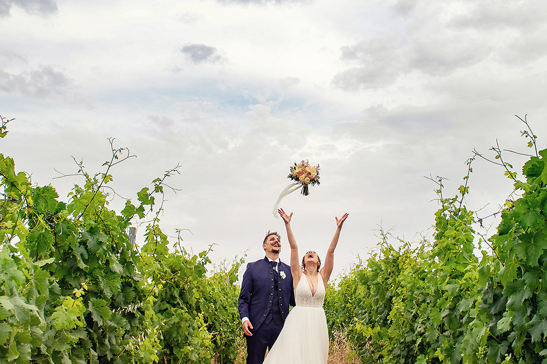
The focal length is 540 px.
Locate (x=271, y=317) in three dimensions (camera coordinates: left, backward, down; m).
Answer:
(0.01, -6.72, 1.68)

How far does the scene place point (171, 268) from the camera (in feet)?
19.1

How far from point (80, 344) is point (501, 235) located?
2730mm

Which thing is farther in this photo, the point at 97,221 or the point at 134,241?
the point at 134,241

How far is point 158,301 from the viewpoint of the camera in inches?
219

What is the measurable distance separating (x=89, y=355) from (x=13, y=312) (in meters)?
1.34

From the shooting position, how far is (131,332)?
420 centimetres

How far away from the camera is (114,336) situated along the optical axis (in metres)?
3.88

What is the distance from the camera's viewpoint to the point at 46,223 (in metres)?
3.53

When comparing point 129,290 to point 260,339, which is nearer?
point 129,290

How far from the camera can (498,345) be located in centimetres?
323

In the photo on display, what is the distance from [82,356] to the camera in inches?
134

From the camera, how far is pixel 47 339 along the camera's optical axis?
2.83 m

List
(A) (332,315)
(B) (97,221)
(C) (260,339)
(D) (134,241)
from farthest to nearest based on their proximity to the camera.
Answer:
(A) (332,315) > (C) (260,339) > (D) (134,241) > (B) (97,221)

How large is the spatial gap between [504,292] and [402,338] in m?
2.95

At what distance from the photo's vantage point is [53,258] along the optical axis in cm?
351

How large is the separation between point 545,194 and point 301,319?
416cm

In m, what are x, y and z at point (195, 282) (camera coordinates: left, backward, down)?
(0.87, -6.11, 1.13)

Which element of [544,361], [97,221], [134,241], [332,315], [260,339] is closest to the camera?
[544,361]

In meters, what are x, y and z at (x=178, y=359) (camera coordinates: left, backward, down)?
(0.96, -5.60, 1.81)

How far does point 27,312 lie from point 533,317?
2.56 meters

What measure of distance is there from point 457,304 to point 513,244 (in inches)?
58.5

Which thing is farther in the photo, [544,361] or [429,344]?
[429,344]
